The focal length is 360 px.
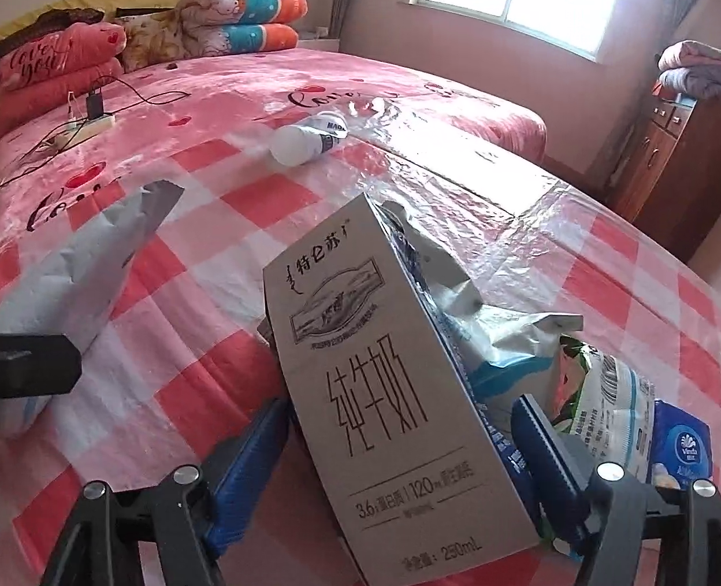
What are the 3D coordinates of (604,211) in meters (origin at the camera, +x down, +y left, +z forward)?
(-0.093, -0.261, 0.313)

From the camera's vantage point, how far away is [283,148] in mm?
275

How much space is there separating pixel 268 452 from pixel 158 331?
0.10 m

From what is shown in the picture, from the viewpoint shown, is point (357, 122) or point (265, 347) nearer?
point (265, 347)

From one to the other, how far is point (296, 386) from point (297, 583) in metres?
0.07

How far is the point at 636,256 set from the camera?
26.2cm

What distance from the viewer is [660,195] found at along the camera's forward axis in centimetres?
93.8

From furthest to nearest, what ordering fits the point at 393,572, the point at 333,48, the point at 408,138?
1. the point at 333,48
2. the point at 408,138
3. the point at 393,572

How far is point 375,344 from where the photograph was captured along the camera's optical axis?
0.10 m

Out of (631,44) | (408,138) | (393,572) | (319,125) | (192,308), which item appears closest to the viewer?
(393,572)

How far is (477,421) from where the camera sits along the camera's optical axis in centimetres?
8.0

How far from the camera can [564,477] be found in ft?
0.21

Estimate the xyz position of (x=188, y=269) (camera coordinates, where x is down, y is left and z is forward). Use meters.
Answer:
(-0.014, 0.099, 0.188)

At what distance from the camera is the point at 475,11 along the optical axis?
1802mm

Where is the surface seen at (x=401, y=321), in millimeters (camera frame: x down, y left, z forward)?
(8, -12, 99)

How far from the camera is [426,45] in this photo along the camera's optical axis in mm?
2112

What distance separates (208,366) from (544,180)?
362mm

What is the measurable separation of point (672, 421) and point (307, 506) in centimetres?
17.1

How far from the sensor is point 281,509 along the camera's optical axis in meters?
0.11

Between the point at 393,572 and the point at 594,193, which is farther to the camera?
the point at 594,193

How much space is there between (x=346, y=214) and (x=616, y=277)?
0.763 feet

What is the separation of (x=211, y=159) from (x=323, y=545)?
29.9cm

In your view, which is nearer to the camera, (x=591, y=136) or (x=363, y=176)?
(x=363, y=176)
